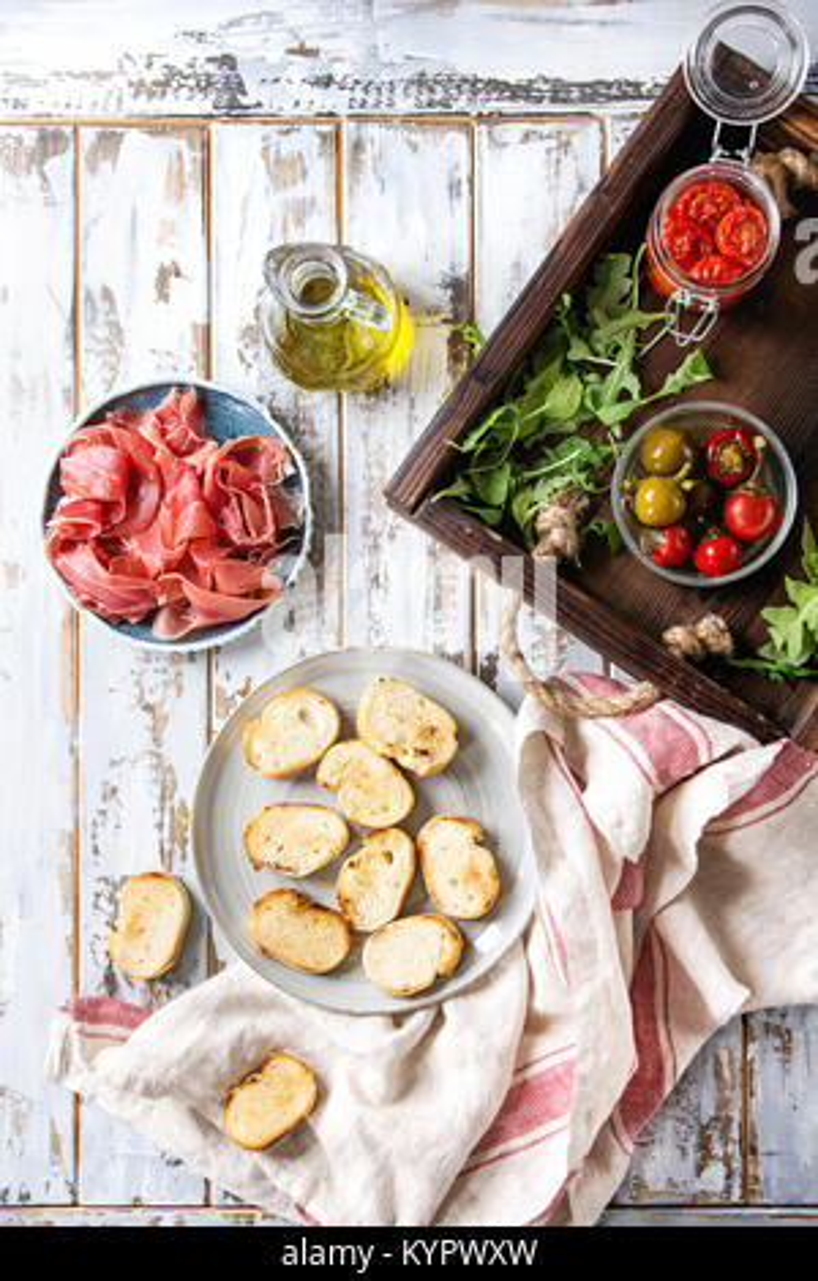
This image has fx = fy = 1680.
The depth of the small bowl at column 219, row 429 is 108.8 centimeters.
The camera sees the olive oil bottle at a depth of 101.3 centimeters.
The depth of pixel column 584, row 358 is 100.5 centimeters.
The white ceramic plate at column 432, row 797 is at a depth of 108.6 centimeters.
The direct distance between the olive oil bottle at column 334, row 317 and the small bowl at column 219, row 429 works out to 12.3 centimeters.
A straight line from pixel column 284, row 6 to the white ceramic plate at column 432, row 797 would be 53.2 centimeters long.
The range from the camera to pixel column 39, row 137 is 111.6 centimeters.
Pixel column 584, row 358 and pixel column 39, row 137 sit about 40.4 centimeters from each other.
